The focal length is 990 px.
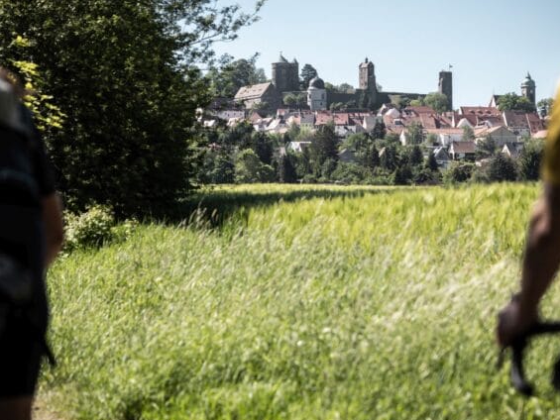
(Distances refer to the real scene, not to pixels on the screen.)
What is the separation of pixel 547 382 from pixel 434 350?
2.15ft

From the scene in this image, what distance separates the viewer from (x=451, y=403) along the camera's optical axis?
4908 mm

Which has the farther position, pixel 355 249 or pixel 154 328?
pixel 355 249

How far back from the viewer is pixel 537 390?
198 inches

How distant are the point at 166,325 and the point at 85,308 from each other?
181cm

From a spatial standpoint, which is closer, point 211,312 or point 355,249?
point 211,312

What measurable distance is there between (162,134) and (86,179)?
2584 mm

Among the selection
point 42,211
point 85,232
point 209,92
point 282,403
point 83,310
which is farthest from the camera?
point 209,92

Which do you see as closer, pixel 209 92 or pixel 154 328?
pixel 154 328

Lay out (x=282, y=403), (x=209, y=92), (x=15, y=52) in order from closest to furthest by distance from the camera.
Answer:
1. (x=282, y=403)
2. (x=15, y=52)
3. (x=209, y=92)

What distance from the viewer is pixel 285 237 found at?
11150mm

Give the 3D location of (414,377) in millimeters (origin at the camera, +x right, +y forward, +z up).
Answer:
(708, 5284, -883)

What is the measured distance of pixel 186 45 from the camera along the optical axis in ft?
85.0

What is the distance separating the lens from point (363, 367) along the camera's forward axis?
5542mm

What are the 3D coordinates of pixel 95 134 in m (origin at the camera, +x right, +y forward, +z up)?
(-4.17, 22.08, 1.71)

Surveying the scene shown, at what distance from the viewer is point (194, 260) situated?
394 inches

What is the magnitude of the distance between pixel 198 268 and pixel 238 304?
1.93 metres

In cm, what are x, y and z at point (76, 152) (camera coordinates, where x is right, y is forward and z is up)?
(-446, 2143, 127)

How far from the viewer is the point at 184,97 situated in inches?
955

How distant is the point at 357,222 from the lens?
11.5 m

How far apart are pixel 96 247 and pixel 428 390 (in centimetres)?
1095

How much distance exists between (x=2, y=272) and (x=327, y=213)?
1075 cm

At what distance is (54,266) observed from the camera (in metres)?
13.6
